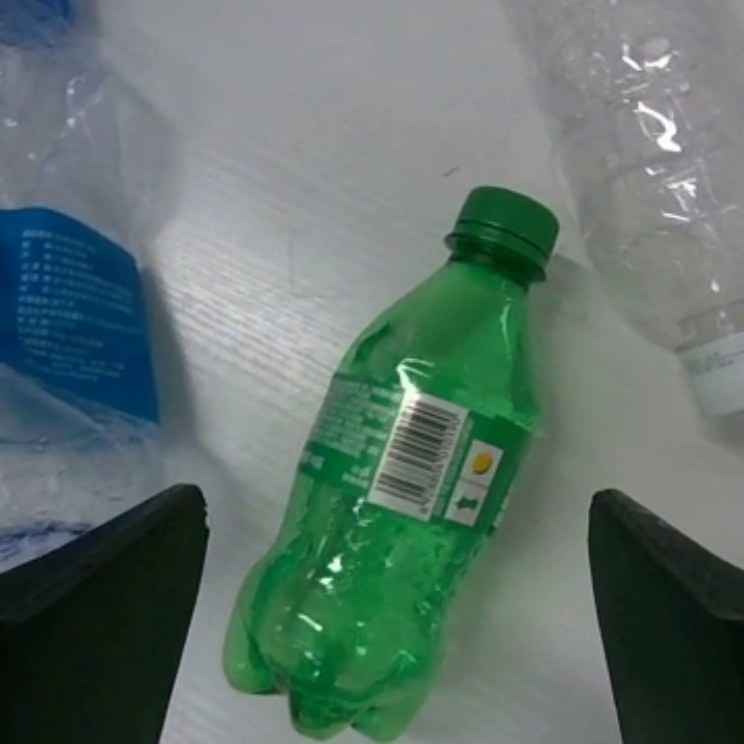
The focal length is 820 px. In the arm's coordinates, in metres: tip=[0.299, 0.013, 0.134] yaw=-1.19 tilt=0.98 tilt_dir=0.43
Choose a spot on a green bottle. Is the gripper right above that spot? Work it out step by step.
Green bottle: pixel (417, 444)
Where the gripper would land: (418, 503)
Offset right in the picture ≈ 0.001 m
Offset up in the picture ≈ 0.015 m
Picture right, in the arm's axes = (cos(yaw), sin(yaw)) = (cos(-1.19), sin(-1.19)) = (0.372, -0.928)
Picture up, in the arm's axes = (-sin(yaw), cos(yaw)) = (0.928, 0.372)
Move = offset right · picture right + offset up · picture up = 0.001 · (0.372, -0.928) + 0.015 · (0.928, 0.372) = (0.014, 0.005) m
New position = tip + move = (0.299, 0.013) + (0.014, 0.005) = (0.313, 0.018) m
Distance to move = √(0.014² + 0.005²) = 0.015 m
Lined up (within 0.02 m)? 0.015 < 0.02, so yes
